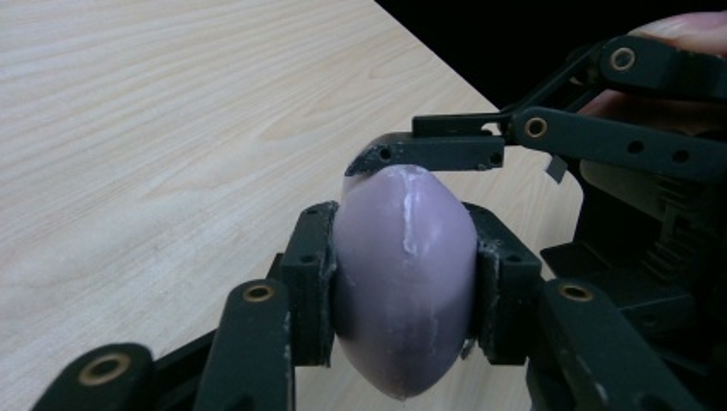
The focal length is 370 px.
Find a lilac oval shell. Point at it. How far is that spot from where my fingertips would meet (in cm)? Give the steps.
Where the fingertips would meet: at (395, 230), depth ≈ 11.4 cm
Lilac oval shell: at (405, 235), depth ≈ 7.3 cm
Ahead = object depth − fingertip depth = 7.3 − 11.4 = -4.1 cm
Right of the fingertips ≈ -0.1 cm
Down from the fingertips ≈ -0.2 cm
Total distance = √(ahead² + right² + down²) = √((-4.1)² + (-0.1)² + (-0.2)²) = 4.1 cm
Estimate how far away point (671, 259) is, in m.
0.088
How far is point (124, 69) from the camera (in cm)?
24.7
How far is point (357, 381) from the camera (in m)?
0.206
